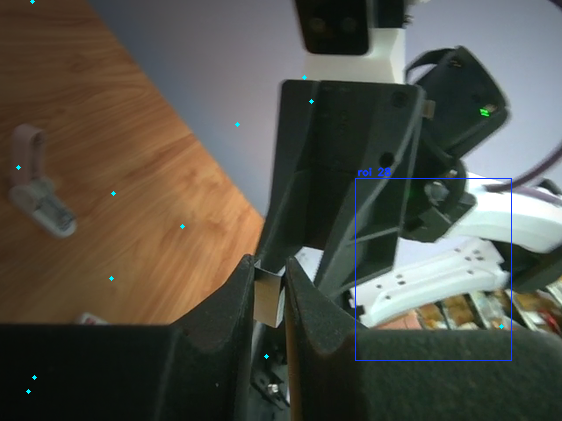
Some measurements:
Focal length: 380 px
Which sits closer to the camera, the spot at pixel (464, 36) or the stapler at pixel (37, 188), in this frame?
the stapler at pixel (37, 188)
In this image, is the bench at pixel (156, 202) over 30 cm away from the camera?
yes
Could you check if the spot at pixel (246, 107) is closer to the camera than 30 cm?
no
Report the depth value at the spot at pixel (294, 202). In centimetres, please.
20.4 cm
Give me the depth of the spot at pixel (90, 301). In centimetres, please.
35.9 cm
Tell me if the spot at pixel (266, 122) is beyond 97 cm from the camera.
no
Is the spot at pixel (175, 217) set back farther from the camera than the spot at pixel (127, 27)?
no
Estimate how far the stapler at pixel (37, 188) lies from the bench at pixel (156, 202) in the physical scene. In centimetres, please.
18.2 cm
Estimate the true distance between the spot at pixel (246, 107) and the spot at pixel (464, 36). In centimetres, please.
40.1 cm
